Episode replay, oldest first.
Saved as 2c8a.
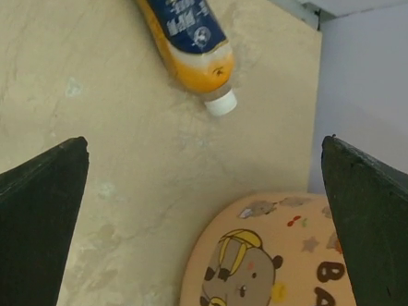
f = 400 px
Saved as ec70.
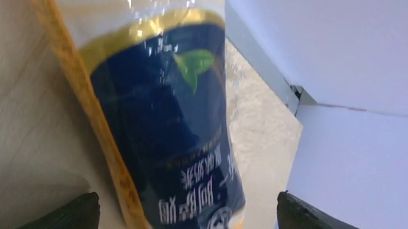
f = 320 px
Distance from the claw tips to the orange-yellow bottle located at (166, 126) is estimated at 5.8 cm.
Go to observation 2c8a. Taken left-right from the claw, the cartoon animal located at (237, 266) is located 2.8 cm to the right.
